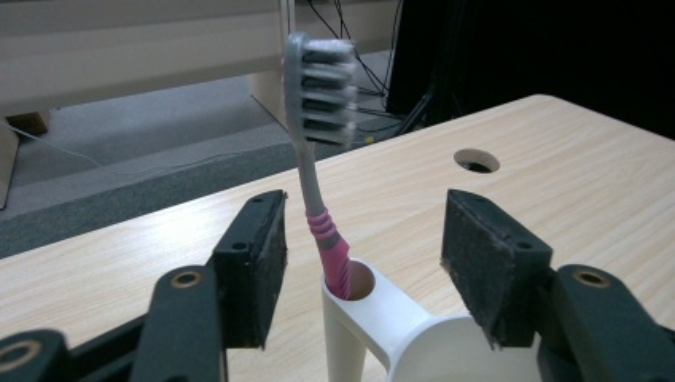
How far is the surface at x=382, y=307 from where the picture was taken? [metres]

0.12 m

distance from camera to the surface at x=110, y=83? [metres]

1.22 m

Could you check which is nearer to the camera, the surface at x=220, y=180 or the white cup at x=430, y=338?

the white cup at x=430, y=338

